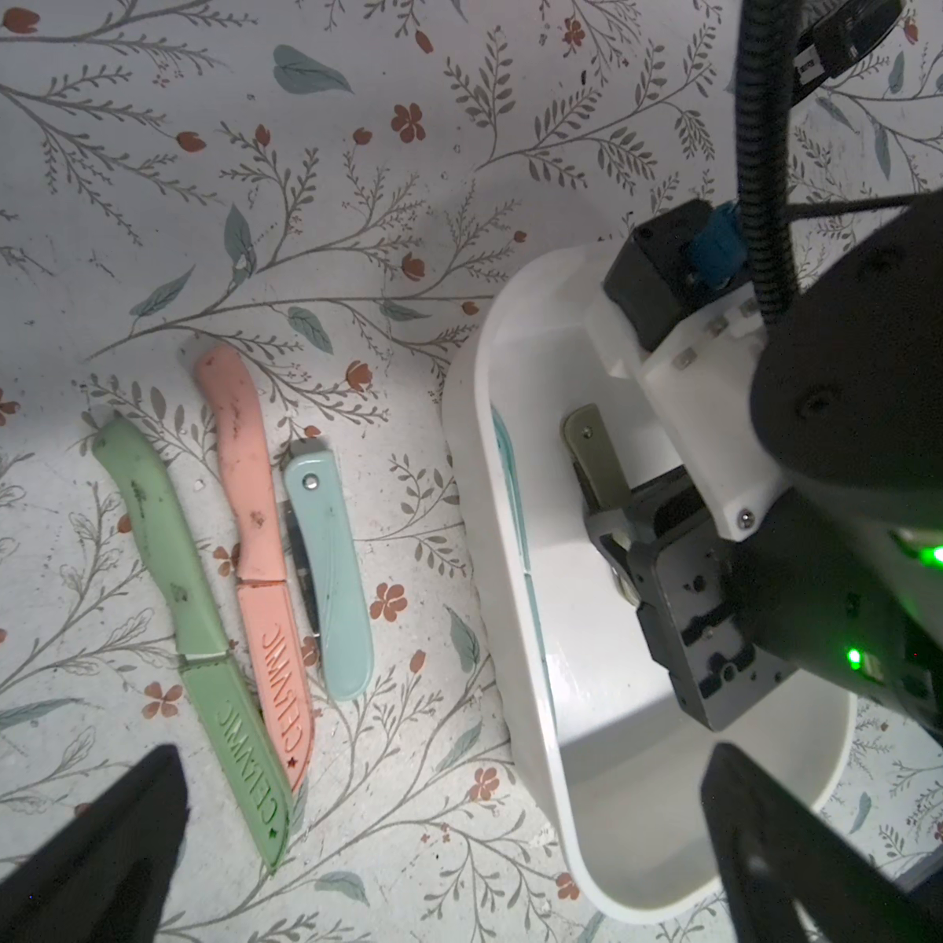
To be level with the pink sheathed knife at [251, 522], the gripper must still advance eleven centimetres.
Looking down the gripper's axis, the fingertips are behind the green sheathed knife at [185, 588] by nine centimetres.
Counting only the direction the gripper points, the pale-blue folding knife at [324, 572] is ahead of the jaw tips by eleven centimetres.
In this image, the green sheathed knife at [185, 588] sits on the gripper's left.
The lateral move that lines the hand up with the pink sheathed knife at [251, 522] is seven centimetres left.
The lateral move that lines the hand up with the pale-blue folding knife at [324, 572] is five centimetres left.
